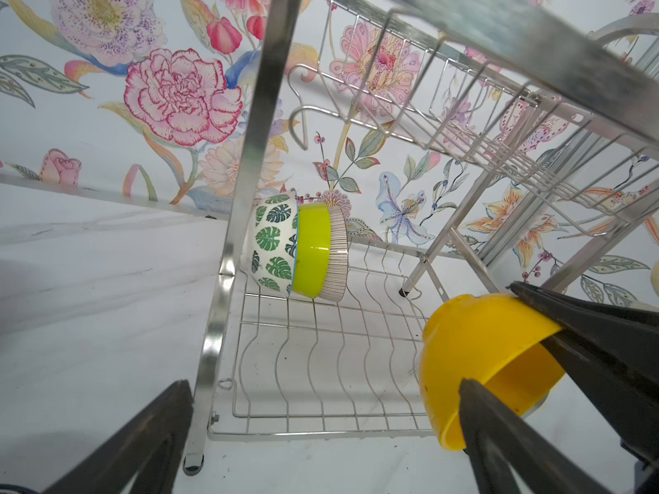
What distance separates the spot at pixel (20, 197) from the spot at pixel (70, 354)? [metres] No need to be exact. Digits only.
0.25
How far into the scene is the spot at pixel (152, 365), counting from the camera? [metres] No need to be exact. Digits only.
0.28
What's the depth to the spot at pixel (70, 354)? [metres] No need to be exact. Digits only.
0.26
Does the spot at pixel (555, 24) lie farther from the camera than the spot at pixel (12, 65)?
no
